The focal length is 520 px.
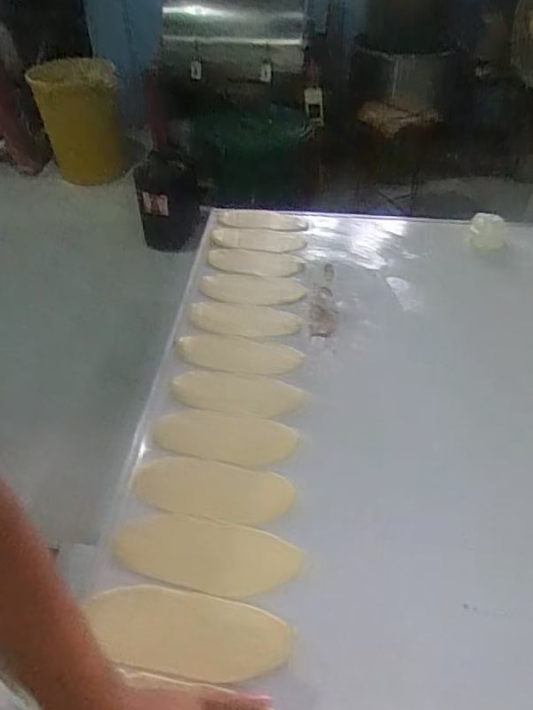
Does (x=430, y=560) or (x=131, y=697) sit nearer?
(x=131, y=697)

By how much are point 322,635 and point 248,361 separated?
0.39 m

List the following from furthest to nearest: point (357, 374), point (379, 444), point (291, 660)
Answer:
point (357, 374) → point (379, 444) → point (291, 660)

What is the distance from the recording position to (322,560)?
0.57m

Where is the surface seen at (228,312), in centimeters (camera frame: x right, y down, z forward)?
(-6.3, -7.2, 88.2)

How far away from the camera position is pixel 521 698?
52.0 cm

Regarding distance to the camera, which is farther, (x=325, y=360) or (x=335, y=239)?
(x=335, y=239)

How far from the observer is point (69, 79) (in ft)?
8.20

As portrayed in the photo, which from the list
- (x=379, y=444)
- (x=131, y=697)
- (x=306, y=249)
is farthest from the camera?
(x=306, y=249)

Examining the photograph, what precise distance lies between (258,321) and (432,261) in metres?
0.37

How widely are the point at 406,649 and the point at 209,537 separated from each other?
230 millimetres

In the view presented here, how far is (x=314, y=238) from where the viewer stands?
104.6 centimetres

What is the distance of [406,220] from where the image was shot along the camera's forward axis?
3.568ft

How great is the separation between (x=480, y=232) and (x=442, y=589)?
2.385ft

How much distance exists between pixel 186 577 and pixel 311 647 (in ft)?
0.47

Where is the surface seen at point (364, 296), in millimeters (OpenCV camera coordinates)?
(173, -103, 921)

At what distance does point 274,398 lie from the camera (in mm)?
735

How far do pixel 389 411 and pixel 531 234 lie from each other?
0.59m

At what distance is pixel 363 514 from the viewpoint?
603mm

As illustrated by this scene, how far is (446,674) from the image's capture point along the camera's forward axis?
19.59 inches

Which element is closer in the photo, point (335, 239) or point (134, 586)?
point (134, 586)

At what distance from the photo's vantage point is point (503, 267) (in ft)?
3.18

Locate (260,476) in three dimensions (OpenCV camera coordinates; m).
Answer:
(-0.007, 0.150, 0.648)
